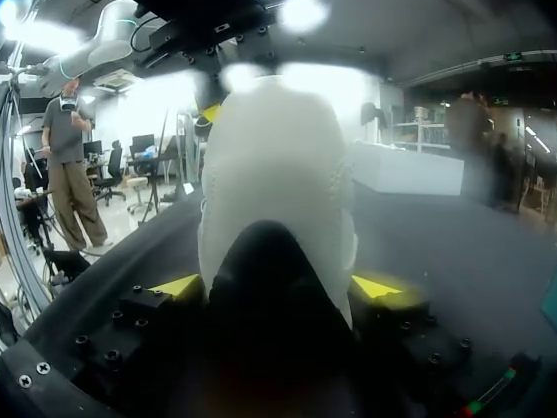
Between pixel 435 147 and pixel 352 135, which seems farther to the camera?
pixel 352 135

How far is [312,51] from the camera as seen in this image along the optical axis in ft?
12.432

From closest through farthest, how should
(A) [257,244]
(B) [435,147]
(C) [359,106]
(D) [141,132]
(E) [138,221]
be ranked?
(A) [257,244], (E) [138,221], (B) [435,147], (D) [141,132], (C) [359,106]

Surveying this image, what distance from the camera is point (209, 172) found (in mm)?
82

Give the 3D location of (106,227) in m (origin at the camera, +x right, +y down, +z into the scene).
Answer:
(-2.146, 0.244, 1.989)

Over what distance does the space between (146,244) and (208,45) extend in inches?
7.69

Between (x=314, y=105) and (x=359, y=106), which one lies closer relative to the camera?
(x=314, y=105)

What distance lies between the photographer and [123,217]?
2314mm

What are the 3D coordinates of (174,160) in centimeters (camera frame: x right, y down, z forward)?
(-114.7, -53.1, 209.0)

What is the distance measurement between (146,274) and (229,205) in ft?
0.401

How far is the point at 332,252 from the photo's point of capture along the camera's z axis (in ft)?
0.266

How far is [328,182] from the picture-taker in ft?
0.254

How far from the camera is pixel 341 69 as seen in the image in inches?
156.30

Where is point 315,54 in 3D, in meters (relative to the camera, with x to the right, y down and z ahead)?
(0.848, -3.510, 3.821)

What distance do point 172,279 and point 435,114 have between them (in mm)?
4795

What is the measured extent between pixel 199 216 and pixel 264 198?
0.225m

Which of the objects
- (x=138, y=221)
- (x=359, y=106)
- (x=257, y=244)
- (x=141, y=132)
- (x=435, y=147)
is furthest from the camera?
(x=359, y=106)

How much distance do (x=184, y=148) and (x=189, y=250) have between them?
2.183 meters

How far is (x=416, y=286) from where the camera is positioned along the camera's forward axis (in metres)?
0.129

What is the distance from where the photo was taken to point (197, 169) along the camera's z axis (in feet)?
6.953

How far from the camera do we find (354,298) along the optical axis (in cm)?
8.8

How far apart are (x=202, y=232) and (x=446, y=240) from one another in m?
0.262
